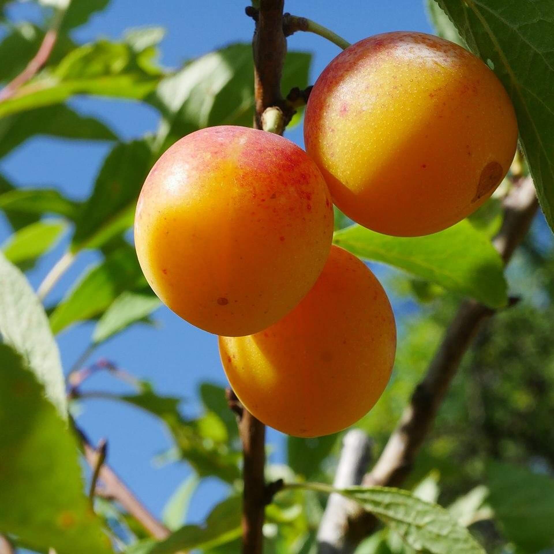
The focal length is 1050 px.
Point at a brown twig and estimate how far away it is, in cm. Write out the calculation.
Location: (443, 366)
Opposite edges: (349, 551), (532, 183)
Span in the image = √((532 − 349)² + (551 − 183)²) = 411 px
True span ≈ 10.2 cm
Distance = focal length × true span / span in the image = 1050 × 10.2 / 411 = 26.1 cm
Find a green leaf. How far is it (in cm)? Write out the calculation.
Location: (436, 258)
Opposite edges: (335, 233), (503, 275)
Span in the image = √((503 − 335)² + (275 − 233)²) = 173 px
True span ≈ 3.3 cm
Distance = focal length × true span / span in the image = 1050 × 3.3 / 173 = 20.0 cm
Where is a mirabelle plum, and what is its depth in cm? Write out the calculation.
Location: (409, 132)
Opposite edges: (309, 98), (508, 166)
Span in the image = √((508 − 309)² + (166 − 98)²) = 210 px
True span ≈ 3.0 cm
Distance = focal length × true span / span in the image = 1050 × 3.0 / 210 = 15.0 cm
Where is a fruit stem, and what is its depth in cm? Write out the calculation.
Location: (311, 28)
Opposite edges: (283, 19), (349, 43)
Span in the image = √((349 − 283)² + (43 − 19)²) = 70 px
True span ≈ 1.1 cm
Distance = focal length × true span / span in the image = 1050 × 1.1 / 70 = 16.5 cm
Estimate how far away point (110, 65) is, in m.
0.299
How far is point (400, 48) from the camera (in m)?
0.150
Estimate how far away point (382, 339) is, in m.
0.162
